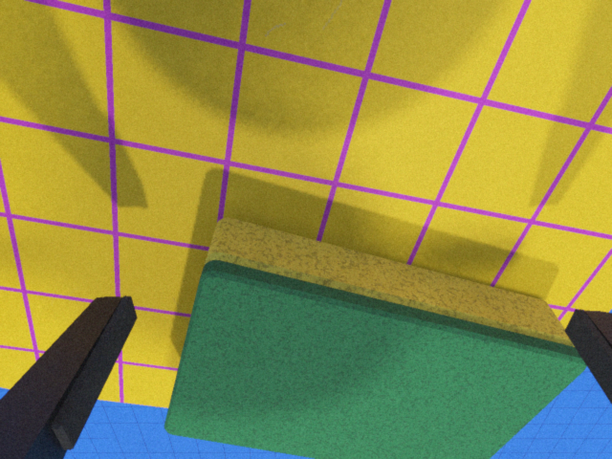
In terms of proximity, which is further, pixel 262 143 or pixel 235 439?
pixel 235 439

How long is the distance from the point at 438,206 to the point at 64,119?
98 millimetres

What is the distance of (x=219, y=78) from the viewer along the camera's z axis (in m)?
0.098

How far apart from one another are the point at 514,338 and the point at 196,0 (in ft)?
0.370

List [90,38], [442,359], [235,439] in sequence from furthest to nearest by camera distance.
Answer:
[235,439] → [442,359] → [90,38]

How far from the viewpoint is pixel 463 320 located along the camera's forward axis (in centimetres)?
11.2

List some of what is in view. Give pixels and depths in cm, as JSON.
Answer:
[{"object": "sponge", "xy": [359, 354], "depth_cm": 11.2}]

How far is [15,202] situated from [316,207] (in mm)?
82

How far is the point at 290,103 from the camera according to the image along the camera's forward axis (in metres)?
0.101

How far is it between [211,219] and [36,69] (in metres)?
0.053

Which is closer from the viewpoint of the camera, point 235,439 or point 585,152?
point 585,152

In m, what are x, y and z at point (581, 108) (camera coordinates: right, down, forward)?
(0.066, -0.029, 0.102)

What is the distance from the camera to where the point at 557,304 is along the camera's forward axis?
13.8 cm

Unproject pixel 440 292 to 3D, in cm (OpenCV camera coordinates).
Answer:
(3.8, 1.8, 11.9)

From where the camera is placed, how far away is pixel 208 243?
0.124 meters

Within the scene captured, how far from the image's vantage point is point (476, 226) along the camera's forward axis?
121 mm

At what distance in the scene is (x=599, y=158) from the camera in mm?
109

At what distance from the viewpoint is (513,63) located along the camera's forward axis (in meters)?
0.096
